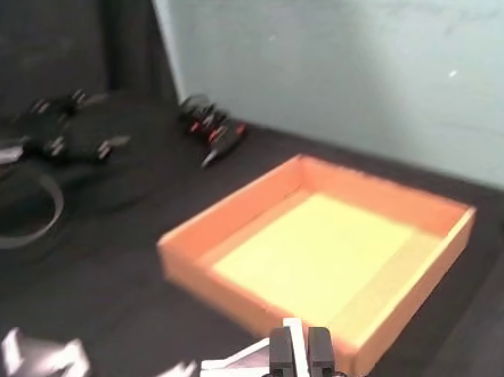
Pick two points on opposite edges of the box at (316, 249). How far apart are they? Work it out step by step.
Real span: about 20.7 cm
Endpoints: (215, 203), (425, 298)
Span in the image = sqrt((425 - 215)^2 + (298 - 203)^2) = 230 px
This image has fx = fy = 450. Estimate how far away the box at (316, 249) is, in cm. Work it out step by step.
Distance from the camera = focal length * real span / span in the image = 450 * 20.7 / 230 = 40.5 cm
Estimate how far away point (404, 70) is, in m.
0.81
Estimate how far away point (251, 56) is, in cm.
105.3
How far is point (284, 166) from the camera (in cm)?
50.1
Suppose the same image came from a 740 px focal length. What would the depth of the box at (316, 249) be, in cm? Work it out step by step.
Distance from the camera = focal length * real span / span in the image = 740 * 20.7 / 230 = 66.6 cm
